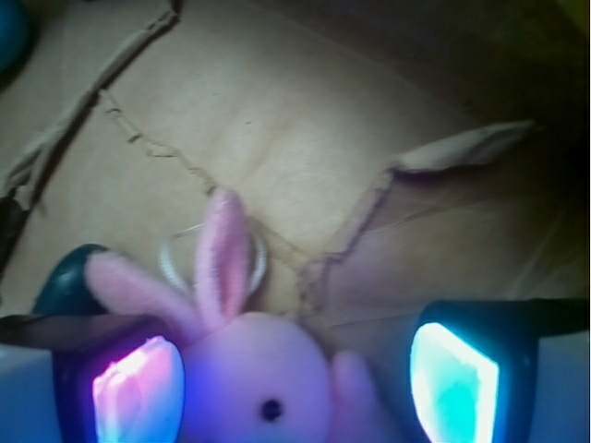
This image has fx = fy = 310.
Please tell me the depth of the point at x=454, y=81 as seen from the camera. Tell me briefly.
About 8.7 centimetres from the camera.
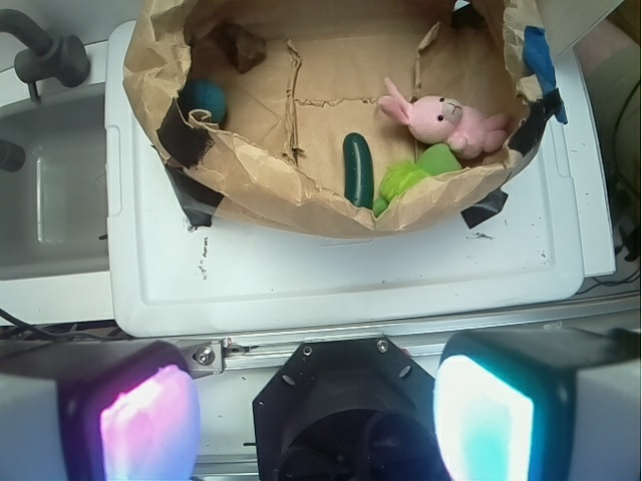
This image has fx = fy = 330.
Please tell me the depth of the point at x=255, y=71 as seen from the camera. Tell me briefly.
About 28.8 centimetres from the camera.
